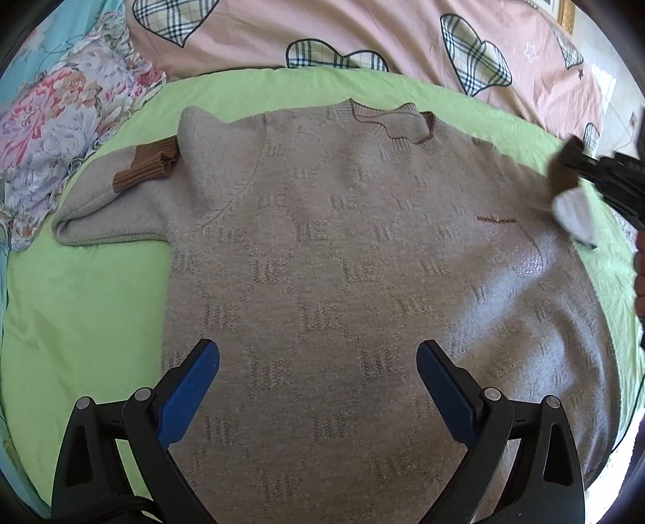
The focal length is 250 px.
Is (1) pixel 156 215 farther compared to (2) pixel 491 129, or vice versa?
(2) pixel 491 129

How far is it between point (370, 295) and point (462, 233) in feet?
0.41

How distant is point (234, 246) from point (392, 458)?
18.1 centimetres

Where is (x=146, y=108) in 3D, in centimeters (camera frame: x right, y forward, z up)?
(-31.0, 29.6, 29.5)

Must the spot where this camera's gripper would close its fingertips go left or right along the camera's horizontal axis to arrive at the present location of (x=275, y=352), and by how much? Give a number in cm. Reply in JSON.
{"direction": "left", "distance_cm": 2.5}

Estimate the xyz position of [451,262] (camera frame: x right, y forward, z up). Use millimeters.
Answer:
(115, 190, 7)

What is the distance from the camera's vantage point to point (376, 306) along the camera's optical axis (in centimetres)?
16.5

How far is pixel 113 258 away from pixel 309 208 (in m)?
0.19

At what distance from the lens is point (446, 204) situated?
0.23m

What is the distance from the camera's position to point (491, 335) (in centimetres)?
15.7

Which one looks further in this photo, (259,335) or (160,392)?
(259,335)

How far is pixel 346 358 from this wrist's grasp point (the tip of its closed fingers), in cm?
2.9

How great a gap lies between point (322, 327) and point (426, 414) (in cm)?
8.8

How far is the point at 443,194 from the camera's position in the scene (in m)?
0.24

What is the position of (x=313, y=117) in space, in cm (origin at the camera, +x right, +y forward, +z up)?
(-0.4, 26.7, 19.0)

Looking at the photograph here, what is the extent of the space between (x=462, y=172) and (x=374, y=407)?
29.6 cm

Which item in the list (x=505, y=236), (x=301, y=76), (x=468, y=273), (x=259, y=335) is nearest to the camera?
(x=259, y=335)

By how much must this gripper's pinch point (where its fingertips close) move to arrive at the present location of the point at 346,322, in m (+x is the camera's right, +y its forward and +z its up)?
(0.019, 0.027, 0.002)

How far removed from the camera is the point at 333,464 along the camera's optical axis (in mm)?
109

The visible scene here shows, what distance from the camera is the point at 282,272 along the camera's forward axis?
17.5 centimetres

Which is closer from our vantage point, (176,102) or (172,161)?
(172,161)

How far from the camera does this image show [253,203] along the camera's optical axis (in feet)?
0.68

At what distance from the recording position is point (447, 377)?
7.7cm

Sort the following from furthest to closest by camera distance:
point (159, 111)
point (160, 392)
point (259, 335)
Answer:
point (159, 111)
point (259, 335)
point (160, 392)

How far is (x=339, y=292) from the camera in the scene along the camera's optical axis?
0.17 m

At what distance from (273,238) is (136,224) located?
13.7 cm

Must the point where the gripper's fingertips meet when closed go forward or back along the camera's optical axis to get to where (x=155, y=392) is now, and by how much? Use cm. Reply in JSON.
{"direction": "back", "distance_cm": 6.7}
